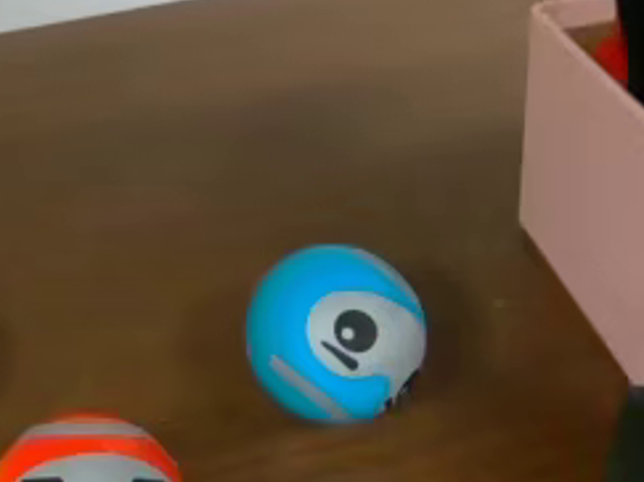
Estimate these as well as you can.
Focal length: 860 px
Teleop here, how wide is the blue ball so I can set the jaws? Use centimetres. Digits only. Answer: 5.6
